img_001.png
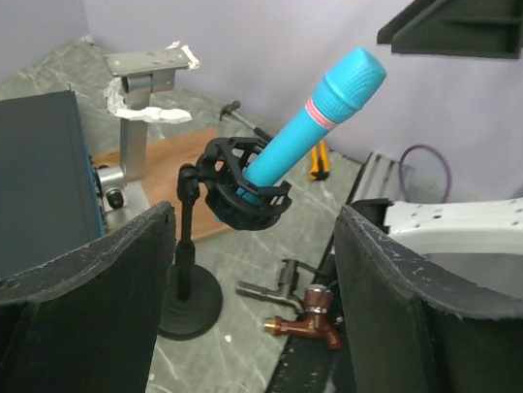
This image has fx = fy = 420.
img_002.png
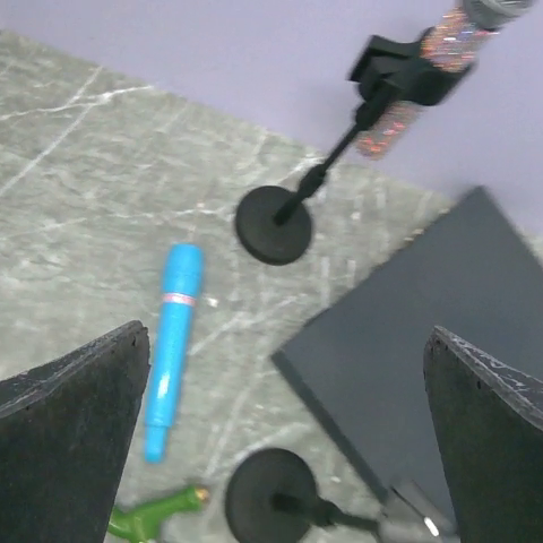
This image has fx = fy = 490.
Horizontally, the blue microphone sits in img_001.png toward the right.
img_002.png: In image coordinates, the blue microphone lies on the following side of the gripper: left.
